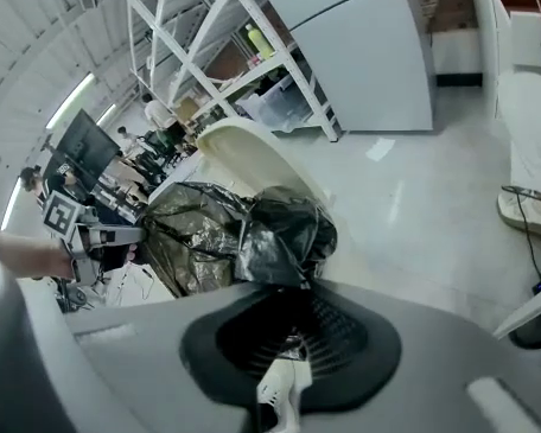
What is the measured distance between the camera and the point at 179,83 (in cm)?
159.9

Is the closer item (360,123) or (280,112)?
(360,123)

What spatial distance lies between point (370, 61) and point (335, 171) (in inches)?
23.24

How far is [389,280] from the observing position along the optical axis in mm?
545

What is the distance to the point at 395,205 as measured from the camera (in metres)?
0.64

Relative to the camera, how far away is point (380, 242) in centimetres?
62.6

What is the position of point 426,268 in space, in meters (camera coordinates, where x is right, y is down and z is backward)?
(0.520, 0.197, -0.474)

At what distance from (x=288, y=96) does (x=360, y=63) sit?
0.49 metres

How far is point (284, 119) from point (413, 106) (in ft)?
2.45

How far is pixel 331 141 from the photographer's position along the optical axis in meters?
1.08

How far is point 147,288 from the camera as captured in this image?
5.639ft

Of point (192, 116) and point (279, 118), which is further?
point (192, 116)

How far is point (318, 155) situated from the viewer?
110.0cm

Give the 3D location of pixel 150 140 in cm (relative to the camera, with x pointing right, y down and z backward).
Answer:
(-359.8, -210.0, -450.0)

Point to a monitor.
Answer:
[88, 145]

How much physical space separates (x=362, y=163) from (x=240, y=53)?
5.885 ft

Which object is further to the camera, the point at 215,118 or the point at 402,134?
the point at 215,118

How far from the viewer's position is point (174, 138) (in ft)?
12.62
